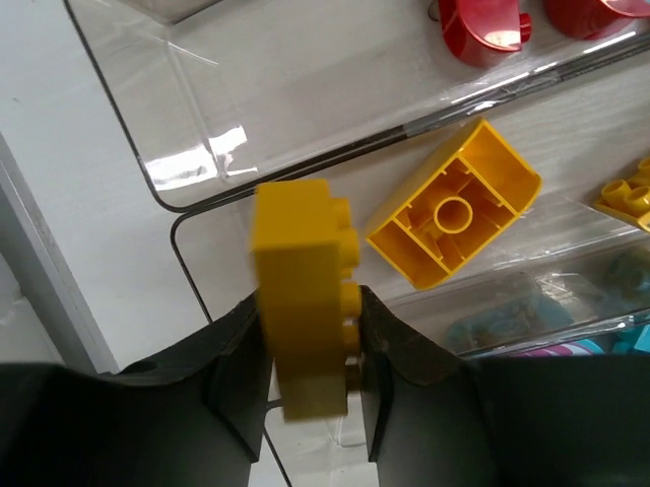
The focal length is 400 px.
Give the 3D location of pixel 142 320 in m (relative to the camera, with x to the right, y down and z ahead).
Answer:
(-0.103, 0.040, 0.221)

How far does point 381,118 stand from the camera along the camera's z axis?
0.173 m

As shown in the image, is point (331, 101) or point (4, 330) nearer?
point (331, 101)

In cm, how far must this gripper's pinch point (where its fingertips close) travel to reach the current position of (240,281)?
6.8

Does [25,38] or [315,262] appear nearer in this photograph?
[315,262]

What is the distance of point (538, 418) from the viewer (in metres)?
0.030

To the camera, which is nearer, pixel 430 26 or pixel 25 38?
pixel 430 26

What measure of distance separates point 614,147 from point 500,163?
65 mm

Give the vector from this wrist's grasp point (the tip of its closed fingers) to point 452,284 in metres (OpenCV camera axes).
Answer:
(0.065, 0.001, 0.040)

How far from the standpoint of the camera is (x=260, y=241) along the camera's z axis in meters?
0.097

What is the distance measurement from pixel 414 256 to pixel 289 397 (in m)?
0.070

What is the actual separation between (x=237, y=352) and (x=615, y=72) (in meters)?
0.178

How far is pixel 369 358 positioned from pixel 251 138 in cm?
12.4

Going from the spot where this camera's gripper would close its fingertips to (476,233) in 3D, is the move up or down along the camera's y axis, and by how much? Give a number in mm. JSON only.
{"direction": "up", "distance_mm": 22}

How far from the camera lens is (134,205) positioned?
0.202m

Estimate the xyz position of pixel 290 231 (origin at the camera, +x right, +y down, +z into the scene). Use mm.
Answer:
(-9, -4, 99)

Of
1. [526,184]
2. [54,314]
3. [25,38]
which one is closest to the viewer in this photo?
[526,184]

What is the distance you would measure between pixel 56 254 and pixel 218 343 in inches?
7.52

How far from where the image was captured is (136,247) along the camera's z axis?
0.208m

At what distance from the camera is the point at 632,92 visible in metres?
0.158

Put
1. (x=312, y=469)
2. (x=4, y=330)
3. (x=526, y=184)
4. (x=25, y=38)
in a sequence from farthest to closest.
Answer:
(x=4, y=330) > (x=312, y=469) > (x=25, y=38) > (x=526, y=184)

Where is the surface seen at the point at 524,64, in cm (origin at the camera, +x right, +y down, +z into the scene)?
(8.0, -7.5, 15.9)

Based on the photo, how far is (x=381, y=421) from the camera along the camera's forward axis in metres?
0.076

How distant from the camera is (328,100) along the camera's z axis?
0.571 feet

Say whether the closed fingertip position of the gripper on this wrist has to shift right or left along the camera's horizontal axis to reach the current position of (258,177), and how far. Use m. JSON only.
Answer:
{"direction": "left", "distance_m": 0.026}

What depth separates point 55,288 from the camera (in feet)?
0.913

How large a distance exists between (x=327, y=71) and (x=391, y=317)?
11.6cm
